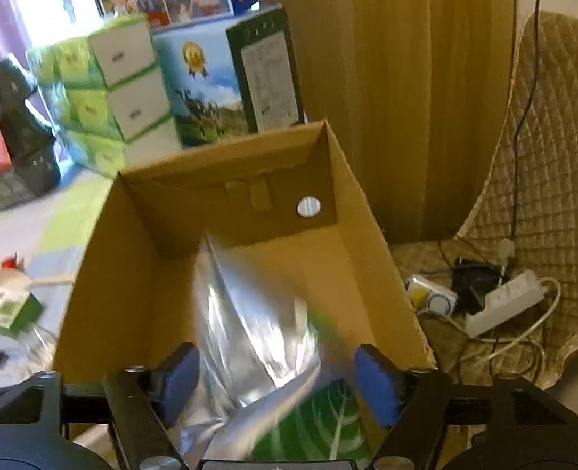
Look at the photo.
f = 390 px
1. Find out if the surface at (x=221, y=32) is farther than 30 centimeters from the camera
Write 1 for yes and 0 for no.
1
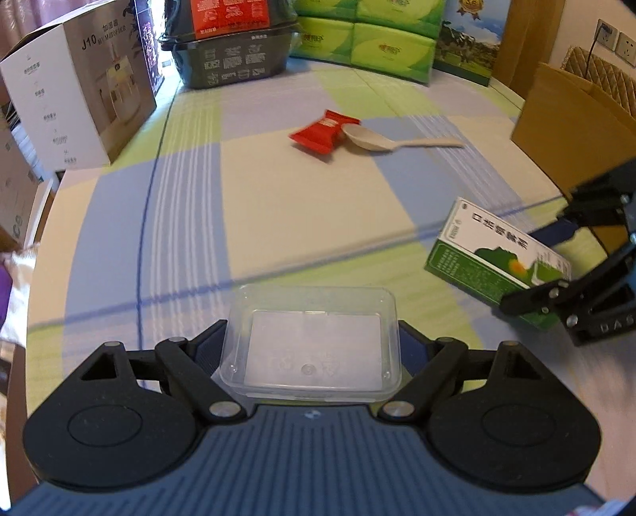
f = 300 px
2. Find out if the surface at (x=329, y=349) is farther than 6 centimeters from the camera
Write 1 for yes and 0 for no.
1
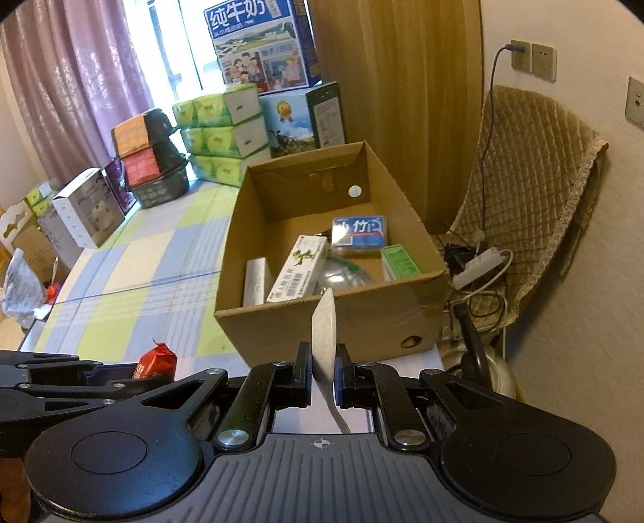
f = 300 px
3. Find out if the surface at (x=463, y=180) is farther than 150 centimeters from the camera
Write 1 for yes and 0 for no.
0
